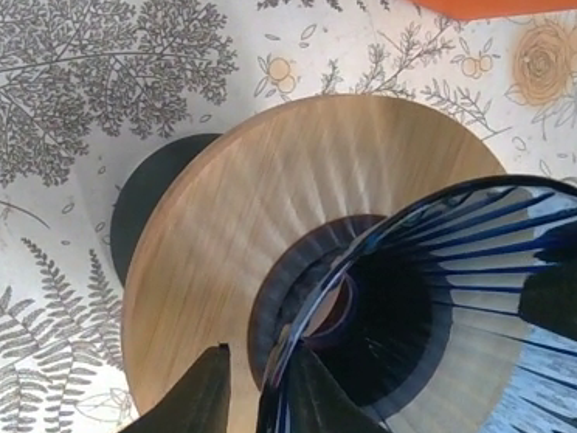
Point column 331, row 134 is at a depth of 0.163 m.
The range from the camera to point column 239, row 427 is 0.164 m.
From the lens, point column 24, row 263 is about 0.276 m away.
